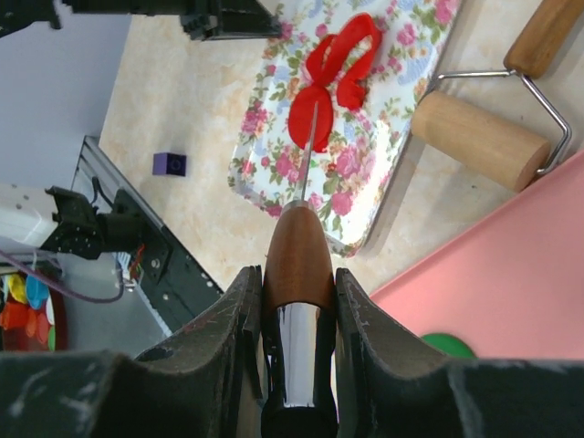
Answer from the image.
Weighing pixel column 111, row 174 against pixel column 352, row 41 for camera distance, the nearer is pixel column 352, row 41.
Pixel column 88, row 140 sits deeper in the scene than pixel column 318, row 272, by 27.4 in.
Relative to the camera, pixel column 565, row 294 sits at a depth of 10.2 in.
